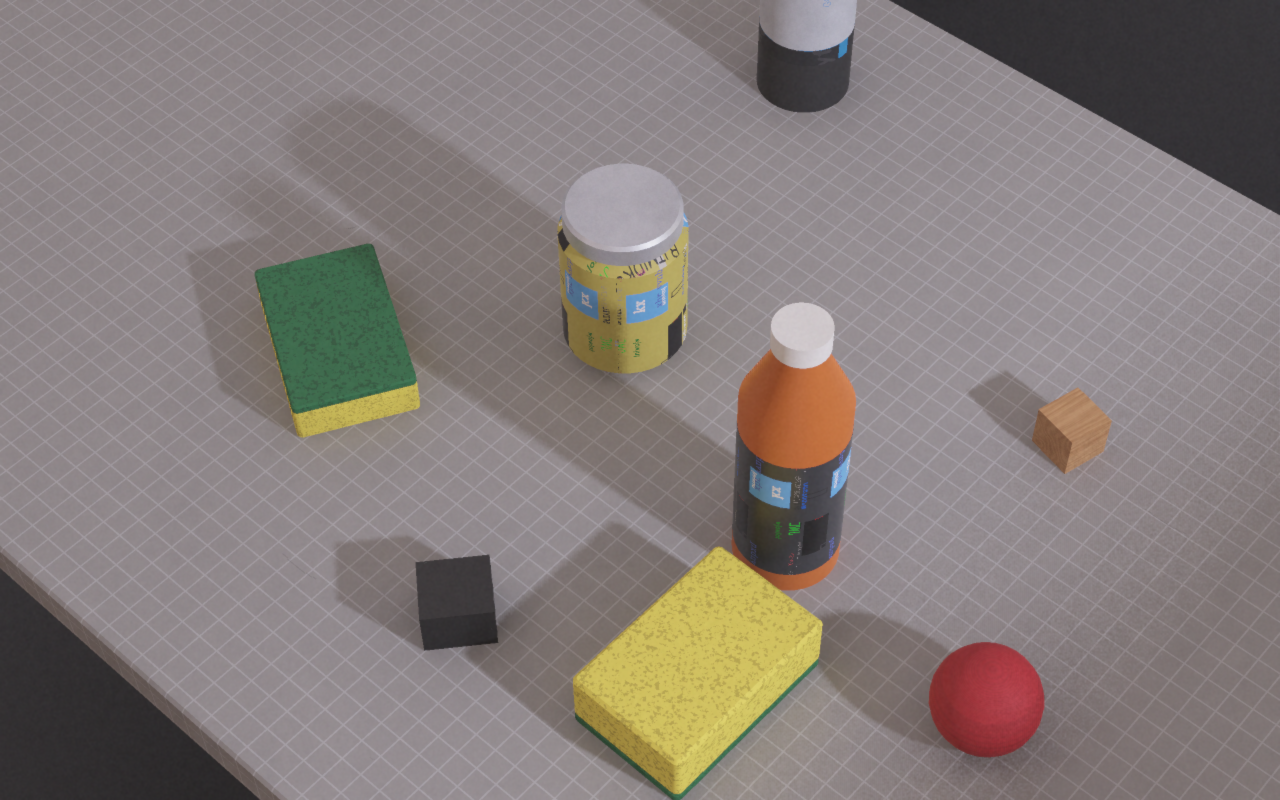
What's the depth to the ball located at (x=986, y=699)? 1021 mm.
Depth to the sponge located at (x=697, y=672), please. 1048 mm.
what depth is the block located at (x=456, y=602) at 1086 mm.
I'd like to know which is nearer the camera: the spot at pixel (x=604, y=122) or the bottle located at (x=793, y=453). The bottle located at (x=793, y=453).
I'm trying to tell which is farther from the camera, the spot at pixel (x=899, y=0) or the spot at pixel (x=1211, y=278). The spot at pixel (x=899, y=0).
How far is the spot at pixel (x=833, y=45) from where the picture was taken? 1312 mm.
